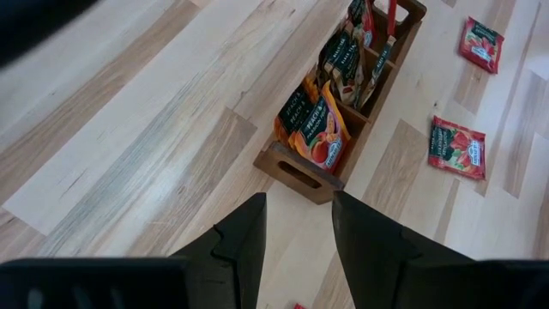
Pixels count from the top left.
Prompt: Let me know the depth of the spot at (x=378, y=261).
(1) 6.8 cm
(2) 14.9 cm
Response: (1)

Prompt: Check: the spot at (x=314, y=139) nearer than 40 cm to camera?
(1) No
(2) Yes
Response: (2)

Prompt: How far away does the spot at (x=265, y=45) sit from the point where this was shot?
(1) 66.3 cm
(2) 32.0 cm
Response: (2)

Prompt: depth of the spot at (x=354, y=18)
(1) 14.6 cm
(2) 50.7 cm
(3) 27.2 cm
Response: (3)

